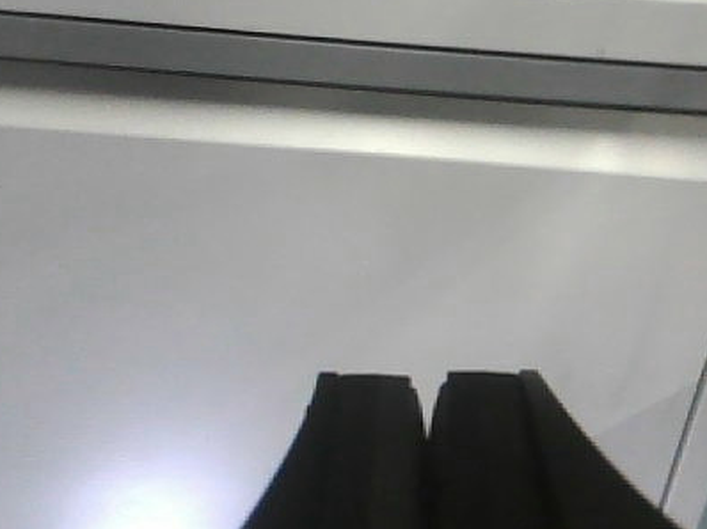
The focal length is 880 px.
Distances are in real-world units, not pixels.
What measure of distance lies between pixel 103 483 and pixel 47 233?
0.156 m

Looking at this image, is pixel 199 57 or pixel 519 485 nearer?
pixel 519 485

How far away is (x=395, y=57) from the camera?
304mm

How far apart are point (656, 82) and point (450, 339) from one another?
0.139m

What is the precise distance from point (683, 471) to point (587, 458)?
358mm

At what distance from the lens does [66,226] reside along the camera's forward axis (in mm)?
357

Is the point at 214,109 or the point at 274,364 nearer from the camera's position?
the point at 214,109

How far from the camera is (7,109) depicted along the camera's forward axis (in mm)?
332

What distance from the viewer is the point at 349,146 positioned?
1.069 ft

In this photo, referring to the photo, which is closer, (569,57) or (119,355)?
(569,57)

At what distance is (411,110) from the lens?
1.059 feet

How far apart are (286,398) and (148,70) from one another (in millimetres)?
162

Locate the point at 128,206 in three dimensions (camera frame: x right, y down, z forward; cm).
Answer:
(-8.7, -2.3, 34.9)

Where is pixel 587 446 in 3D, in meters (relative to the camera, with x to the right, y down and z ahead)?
(0.025, 0.019, 0.094)

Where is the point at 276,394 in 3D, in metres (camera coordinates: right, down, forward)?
(-0.034, 0.059, 0.406)

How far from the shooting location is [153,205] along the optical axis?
347 millimetres

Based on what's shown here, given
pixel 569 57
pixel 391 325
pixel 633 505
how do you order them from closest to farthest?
pixel 633 505 → pixel 569 57 → pixel 391 325

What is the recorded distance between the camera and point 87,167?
1.116 feet

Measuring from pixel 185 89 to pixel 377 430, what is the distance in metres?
0.252

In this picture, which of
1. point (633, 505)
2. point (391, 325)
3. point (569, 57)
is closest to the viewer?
point (633, 505)

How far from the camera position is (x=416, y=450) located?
9.6 cm

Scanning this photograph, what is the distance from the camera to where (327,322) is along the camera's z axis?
1.231 ft

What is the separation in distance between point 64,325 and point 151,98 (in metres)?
0.118
